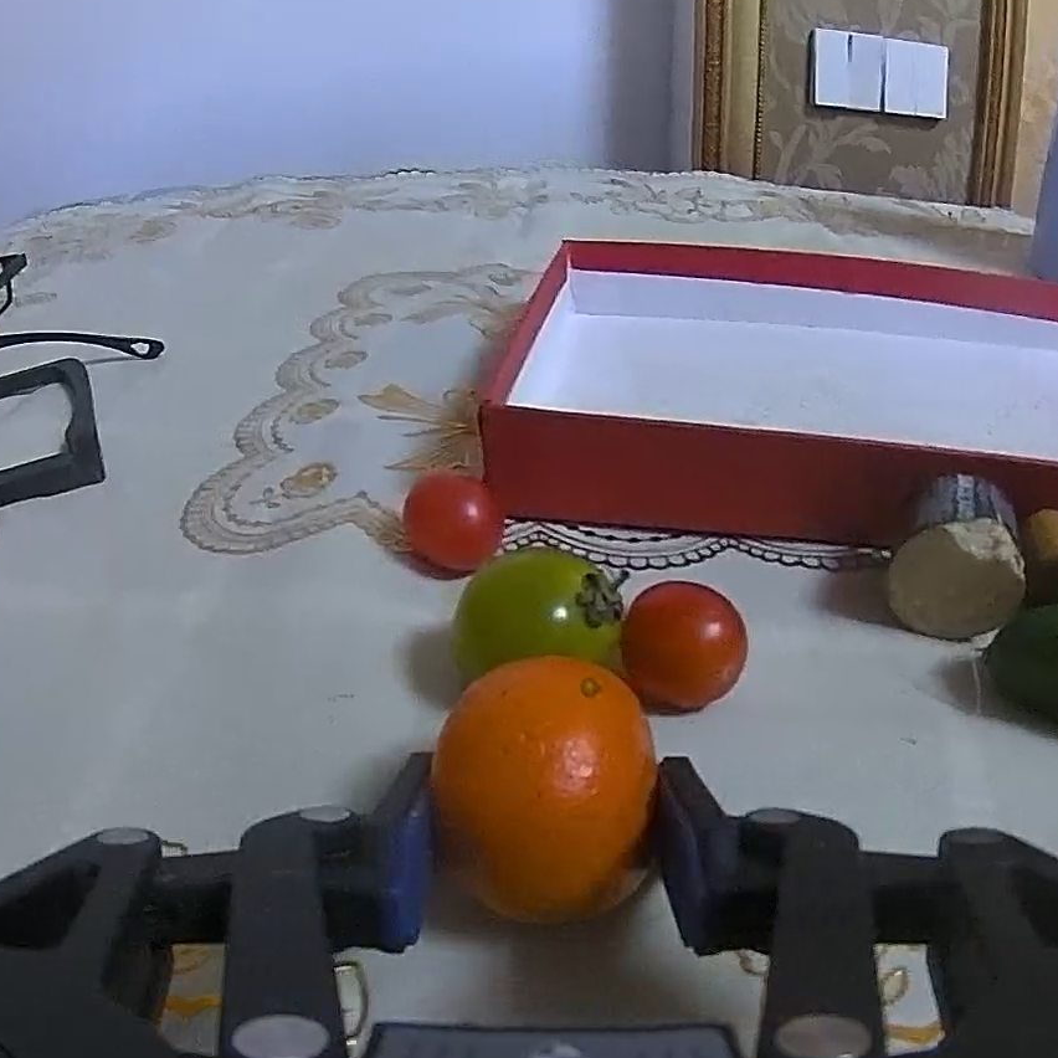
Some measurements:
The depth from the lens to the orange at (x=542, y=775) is 12.8 cm.
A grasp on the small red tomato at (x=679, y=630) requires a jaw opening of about 2.7 cm.
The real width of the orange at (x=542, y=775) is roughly 3.3 cm.
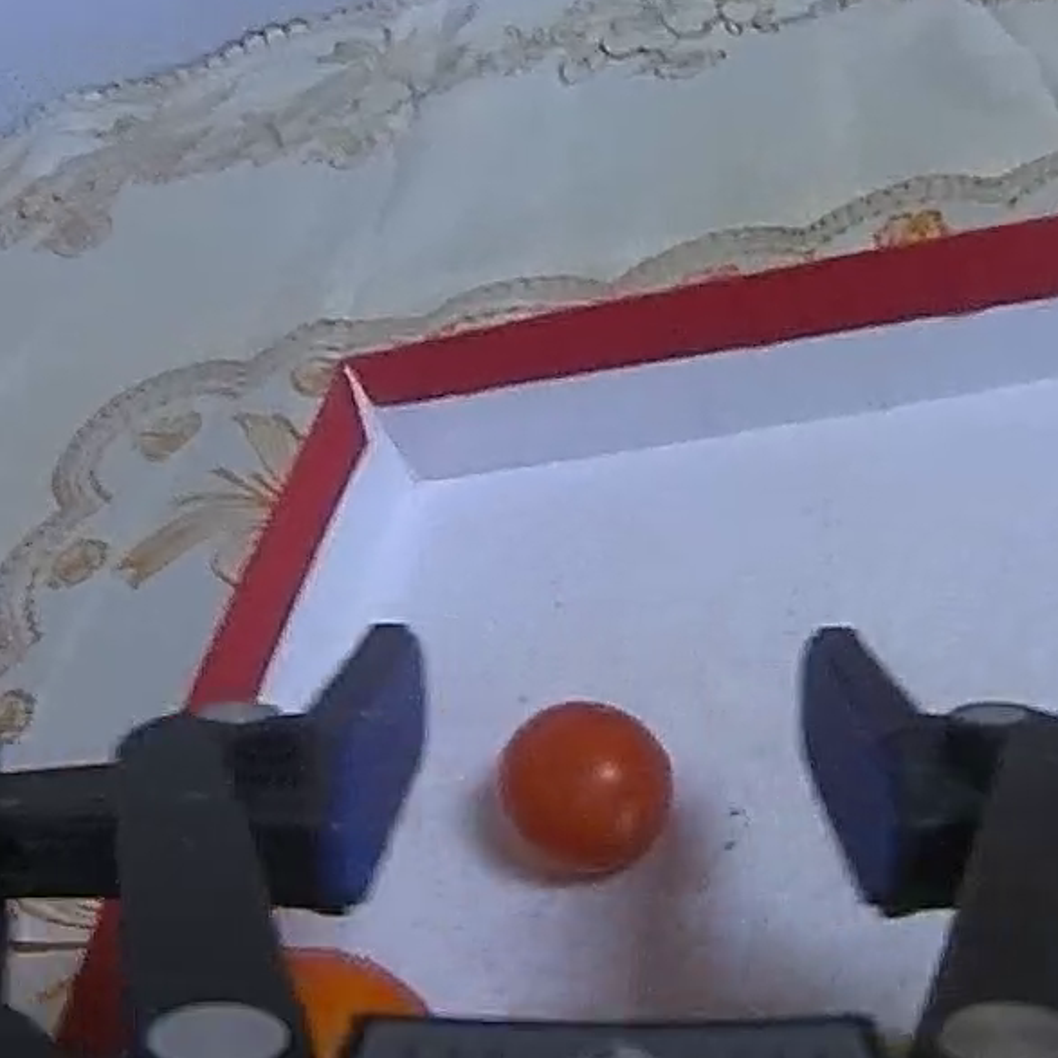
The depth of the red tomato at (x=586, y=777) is 19.4 cm.
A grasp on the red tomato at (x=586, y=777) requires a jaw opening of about 2.7 cm.
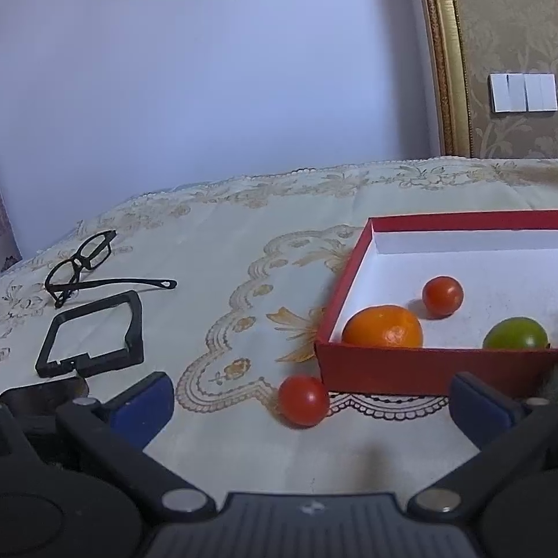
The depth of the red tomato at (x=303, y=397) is 21.0 cm.
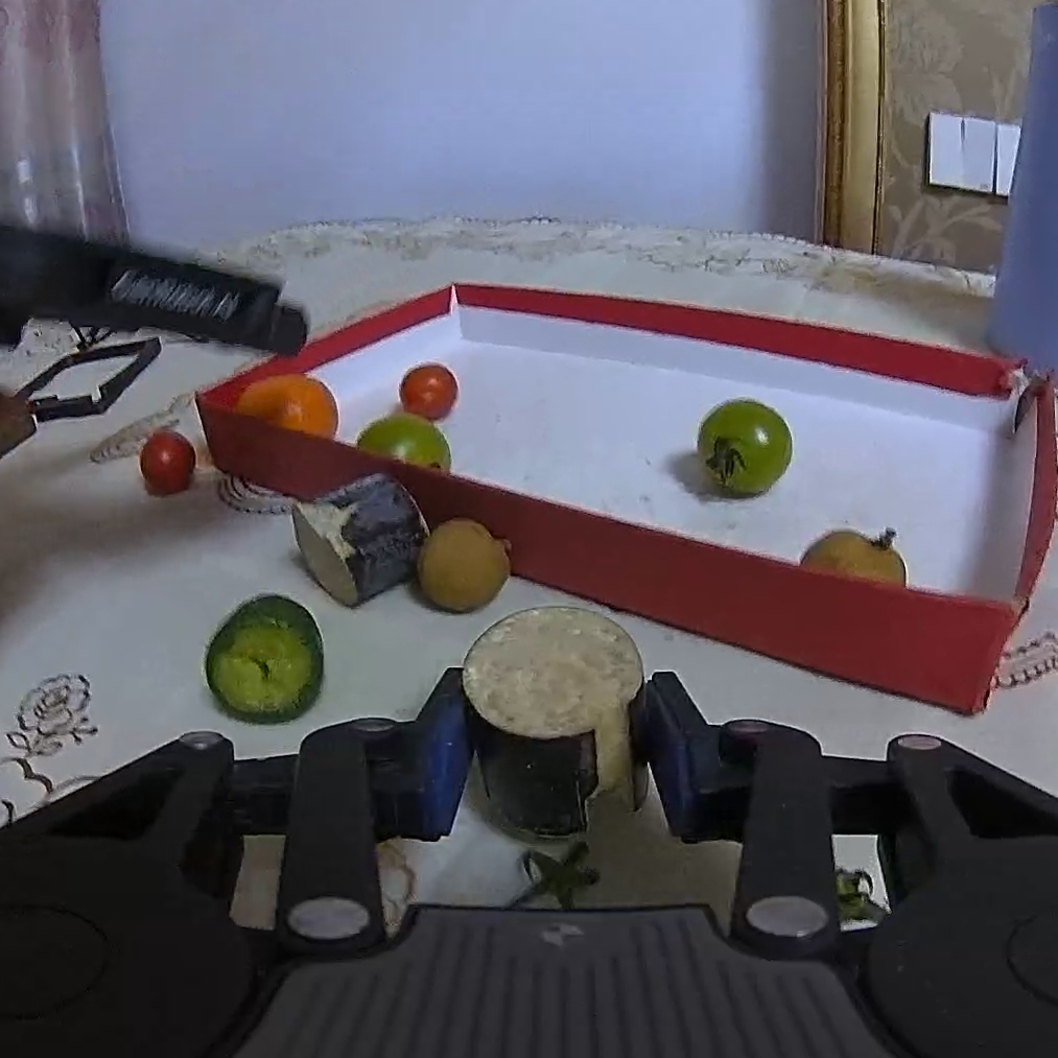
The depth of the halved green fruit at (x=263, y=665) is 18.5 cm.
